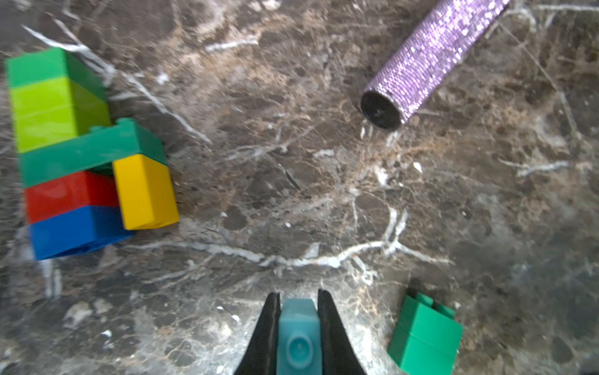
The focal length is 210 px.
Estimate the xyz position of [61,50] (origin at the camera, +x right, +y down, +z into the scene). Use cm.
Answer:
(-14.5, -7.6, 13.0)

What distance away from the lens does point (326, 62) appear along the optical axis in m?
0.176

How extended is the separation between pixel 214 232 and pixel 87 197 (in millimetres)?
71

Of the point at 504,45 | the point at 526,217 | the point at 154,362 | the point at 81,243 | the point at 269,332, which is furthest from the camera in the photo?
the point at 504,45

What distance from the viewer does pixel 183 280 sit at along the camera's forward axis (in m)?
0.142

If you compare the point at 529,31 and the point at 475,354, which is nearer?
the point at 475,354

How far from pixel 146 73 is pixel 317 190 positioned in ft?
0.519

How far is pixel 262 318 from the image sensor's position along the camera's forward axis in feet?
0.247

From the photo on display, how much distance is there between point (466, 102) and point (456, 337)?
0.168 m

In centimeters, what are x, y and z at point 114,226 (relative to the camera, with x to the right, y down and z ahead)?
(-11.0, 2.6, 12.9)

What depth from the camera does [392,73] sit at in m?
0.139

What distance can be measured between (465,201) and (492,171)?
35mm

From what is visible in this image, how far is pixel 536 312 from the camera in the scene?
0.154 meters

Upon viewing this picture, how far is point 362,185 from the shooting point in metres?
0.161

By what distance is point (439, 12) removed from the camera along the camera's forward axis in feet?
0.486

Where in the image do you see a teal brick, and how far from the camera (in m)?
[297,337], 0.072 m

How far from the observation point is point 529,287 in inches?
6.15

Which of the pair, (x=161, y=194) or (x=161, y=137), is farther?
(x=161, y=137)

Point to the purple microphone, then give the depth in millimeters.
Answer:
(434, 58), 141 millimeters
